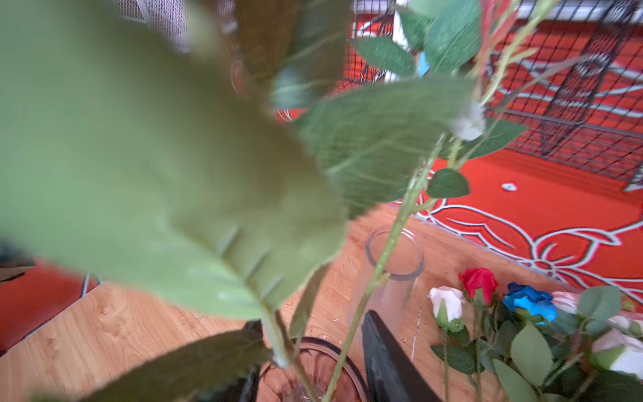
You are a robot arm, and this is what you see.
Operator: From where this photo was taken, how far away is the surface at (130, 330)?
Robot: 39.8 centimetres.
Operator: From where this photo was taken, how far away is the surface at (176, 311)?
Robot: 41.6 centimetres.
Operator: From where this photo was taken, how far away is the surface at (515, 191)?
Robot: 41.3 centimetres.
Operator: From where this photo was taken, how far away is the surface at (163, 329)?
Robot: 39.7 centimetres.
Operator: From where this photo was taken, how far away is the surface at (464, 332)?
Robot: 36.7 centimetres.
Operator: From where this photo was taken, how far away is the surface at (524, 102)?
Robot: 34.1 centimetres.
